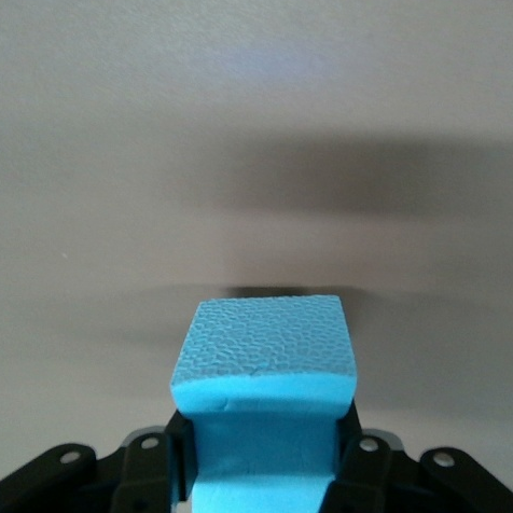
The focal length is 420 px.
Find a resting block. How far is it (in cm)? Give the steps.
Position in the image: (265, 379)
Endpoints: (176, 404), (349, 404)
Apparent size = 349 - 176 = 173 px
Actual size: about 5.5 cm
Depth = focal length * actual size / apparent size = 420 * 5.5 / 173 = 13.4 cm
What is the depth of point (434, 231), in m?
0.190
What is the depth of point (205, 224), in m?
0.194
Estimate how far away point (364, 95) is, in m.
0.169
